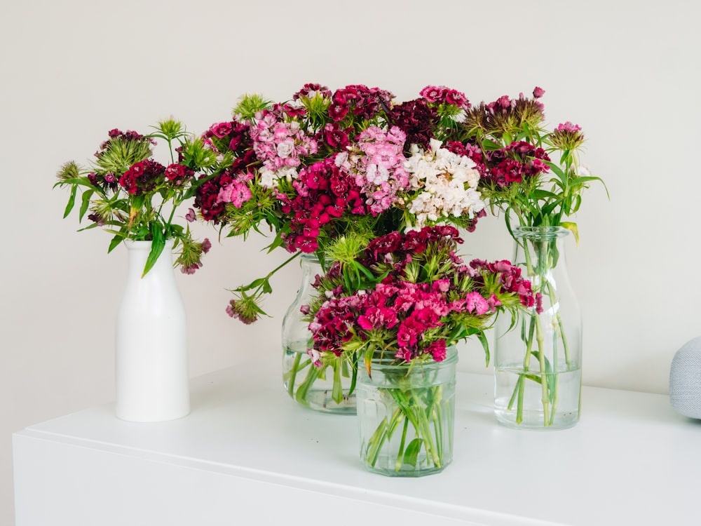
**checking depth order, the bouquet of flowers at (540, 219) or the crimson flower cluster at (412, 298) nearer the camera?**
The crimson flower cluster

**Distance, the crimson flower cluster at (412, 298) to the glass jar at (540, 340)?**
24.6 cm

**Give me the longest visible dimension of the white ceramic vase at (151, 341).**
19.3 cm

